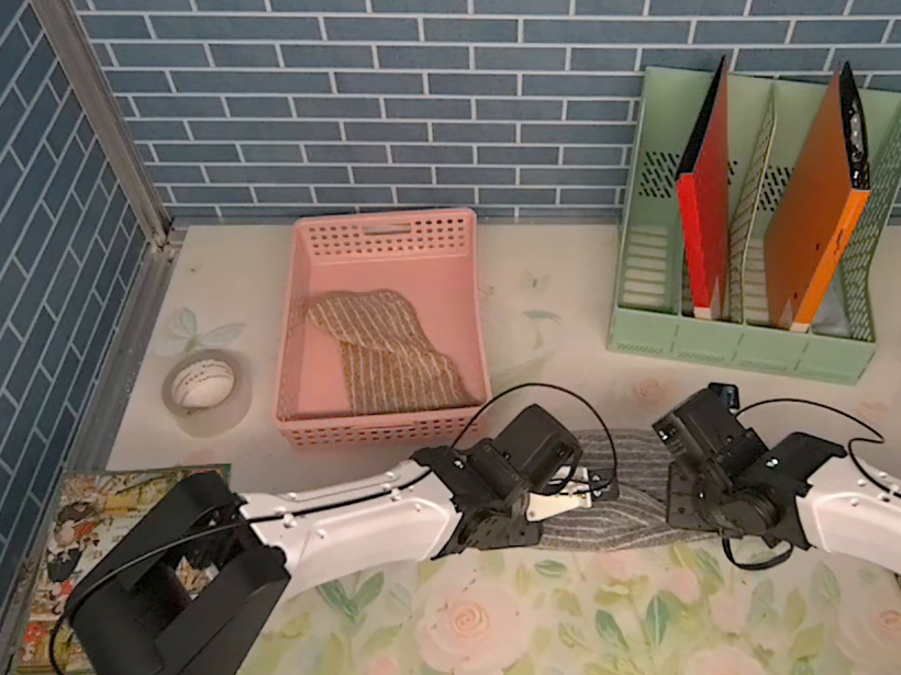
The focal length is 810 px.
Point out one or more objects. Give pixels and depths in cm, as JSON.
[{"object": "clear tape roll", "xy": [207, 389], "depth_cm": 103.7}, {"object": "orange folder", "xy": [820, 209], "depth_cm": 84.8}, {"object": "red folder", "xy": [707, 188], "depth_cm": 88.9}, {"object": "green file organizer rack", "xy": [651, 314], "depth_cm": 102.8}]
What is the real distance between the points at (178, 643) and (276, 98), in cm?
80.7
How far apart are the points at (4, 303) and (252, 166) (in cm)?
39.3
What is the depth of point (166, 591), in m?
0.486
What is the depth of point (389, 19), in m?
1.005
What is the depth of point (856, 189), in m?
0.828
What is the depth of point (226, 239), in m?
1.262
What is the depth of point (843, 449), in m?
0.625
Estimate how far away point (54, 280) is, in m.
0.998
